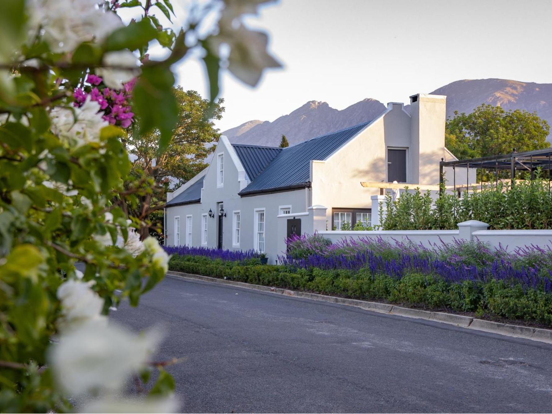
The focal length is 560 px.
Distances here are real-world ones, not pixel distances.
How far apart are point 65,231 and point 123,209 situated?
69cm

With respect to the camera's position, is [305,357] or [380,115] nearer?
[305,357]

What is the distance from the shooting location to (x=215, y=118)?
34.5m

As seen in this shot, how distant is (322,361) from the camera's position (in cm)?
684

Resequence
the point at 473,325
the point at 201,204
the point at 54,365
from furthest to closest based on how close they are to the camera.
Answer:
1. the point at 201,204
2. the point at 473,325
3. the point at 54,365

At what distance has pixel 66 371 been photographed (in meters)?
0.63

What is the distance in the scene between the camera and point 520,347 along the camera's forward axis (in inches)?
316

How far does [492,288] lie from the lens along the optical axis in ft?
33.7

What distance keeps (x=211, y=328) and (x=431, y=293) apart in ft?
15.5

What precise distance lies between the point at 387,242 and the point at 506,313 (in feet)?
17.7

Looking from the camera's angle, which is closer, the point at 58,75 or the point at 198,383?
the point at 58,75

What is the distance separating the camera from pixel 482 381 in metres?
6.03

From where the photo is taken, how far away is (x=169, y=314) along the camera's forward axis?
10.7 metres

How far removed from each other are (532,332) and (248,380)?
5.40 m

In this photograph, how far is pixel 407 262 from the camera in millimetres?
13067

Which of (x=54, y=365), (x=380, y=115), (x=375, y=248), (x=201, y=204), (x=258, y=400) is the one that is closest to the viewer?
(x=54, y=365)

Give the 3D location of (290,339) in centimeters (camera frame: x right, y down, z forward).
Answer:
(21, 196, 823)

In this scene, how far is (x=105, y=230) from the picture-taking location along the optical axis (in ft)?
5.09

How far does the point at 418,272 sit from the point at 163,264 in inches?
452

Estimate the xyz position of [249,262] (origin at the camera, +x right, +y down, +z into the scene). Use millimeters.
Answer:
(-962, 1974, 19889)

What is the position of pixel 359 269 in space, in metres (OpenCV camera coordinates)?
(2.13, 1.59, 14.23)

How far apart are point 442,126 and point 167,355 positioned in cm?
1836

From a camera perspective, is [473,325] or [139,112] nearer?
[139,112]
